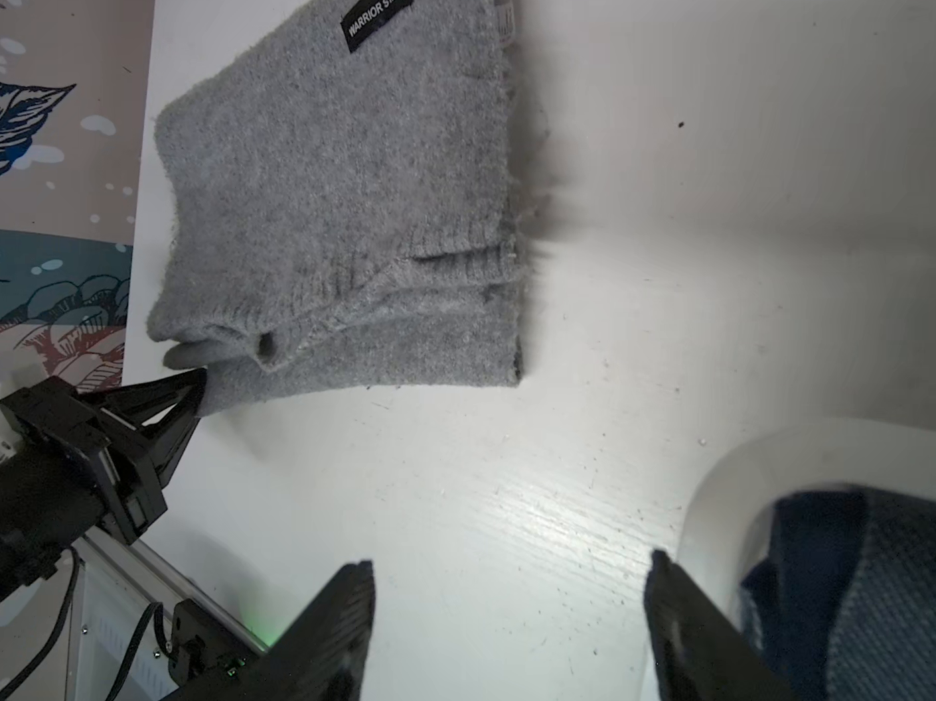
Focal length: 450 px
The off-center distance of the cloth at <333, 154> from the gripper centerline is 101 millimetres to the left.
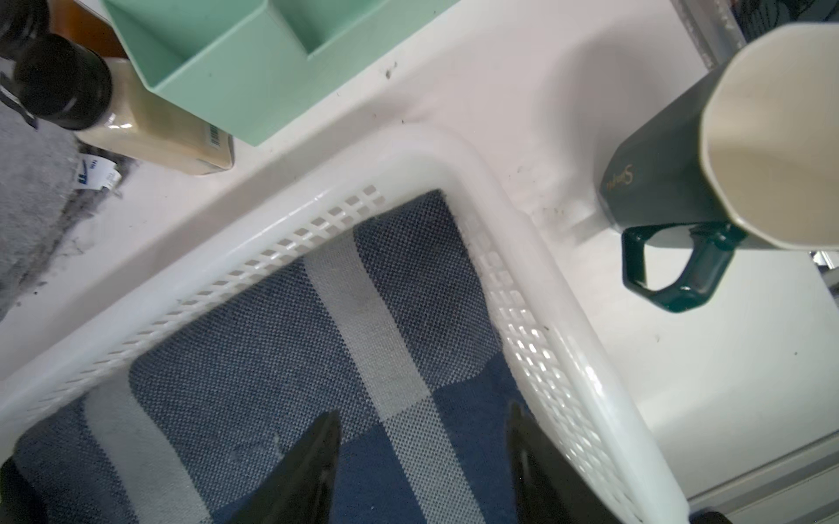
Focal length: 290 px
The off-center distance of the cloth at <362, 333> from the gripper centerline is 32 millimetres to the left.
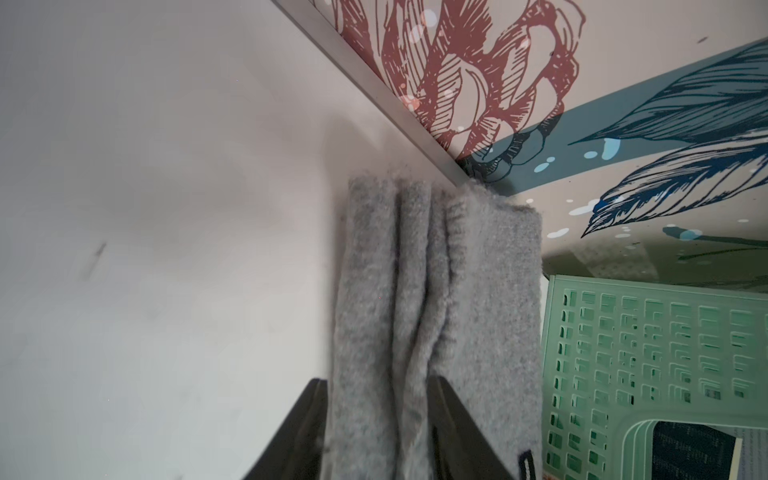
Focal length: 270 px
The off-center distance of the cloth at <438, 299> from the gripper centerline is 34 millimetres to the right.
